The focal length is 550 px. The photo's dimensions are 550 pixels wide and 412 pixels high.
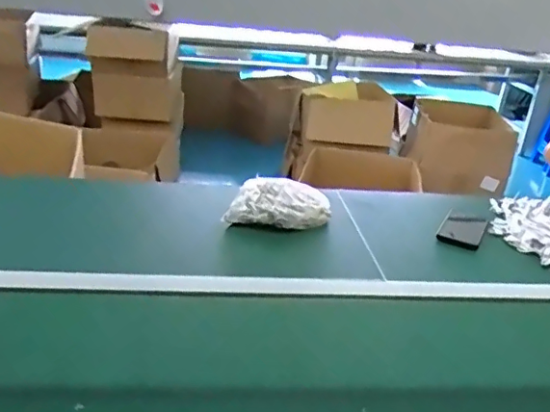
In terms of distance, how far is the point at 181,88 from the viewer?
281.6 centimetres

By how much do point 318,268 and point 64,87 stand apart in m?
2.025

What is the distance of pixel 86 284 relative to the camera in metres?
0.814

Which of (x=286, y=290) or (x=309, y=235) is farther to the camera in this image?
(x=309, y=235)

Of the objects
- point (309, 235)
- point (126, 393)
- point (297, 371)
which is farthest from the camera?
point (309, 235)

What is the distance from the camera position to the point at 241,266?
3.406 ft

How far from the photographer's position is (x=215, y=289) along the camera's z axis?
30.42 inches

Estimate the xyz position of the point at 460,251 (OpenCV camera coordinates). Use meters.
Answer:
(0.342, 0.084, 1.011)

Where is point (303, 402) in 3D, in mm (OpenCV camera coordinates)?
(42, 283, 789)

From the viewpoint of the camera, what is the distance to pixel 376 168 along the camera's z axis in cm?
223.0

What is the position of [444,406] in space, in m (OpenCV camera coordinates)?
(0.261, 0.310, 0.846)

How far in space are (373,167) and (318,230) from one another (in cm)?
125.4

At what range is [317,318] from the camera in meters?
0.776

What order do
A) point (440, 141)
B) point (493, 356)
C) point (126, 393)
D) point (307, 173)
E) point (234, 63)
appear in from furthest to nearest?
point (234, 63) > point (440, 141) > point (307, 173) > point (493, 356) > point (126, 393)

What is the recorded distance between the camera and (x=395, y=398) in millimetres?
828

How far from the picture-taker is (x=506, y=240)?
103.5 cm

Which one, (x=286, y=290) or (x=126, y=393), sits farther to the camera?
(x=286, y=290)

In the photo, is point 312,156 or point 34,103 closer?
point 312,156

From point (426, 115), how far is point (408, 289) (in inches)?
70.69

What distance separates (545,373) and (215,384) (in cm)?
52.5

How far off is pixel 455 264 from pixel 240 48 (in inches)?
77.13

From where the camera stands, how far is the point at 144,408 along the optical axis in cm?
68.4

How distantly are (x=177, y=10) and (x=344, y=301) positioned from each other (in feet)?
2.794
